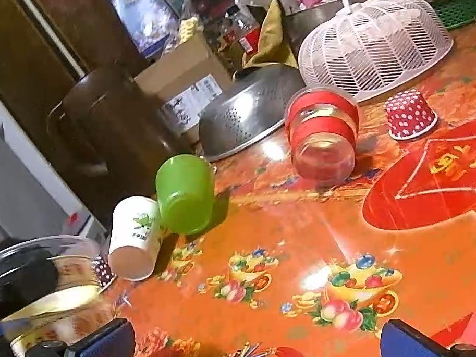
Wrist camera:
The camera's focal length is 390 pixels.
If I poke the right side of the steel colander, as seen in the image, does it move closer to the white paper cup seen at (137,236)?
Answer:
yes
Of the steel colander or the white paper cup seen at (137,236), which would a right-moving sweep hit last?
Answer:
the steel colander
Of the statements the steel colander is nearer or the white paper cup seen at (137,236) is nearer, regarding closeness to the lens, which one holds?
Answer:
the white paper cup is nearer
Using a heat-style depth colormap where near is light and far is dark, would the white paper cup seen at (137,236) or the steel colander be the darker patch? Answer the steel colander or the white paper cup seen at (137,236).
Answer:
the steel colander
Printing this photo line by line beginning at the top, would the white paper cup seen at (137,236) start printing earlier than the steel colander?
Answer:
no
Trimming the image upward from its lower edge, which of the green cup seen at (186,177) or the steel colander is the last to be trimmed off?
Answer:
the steel colander
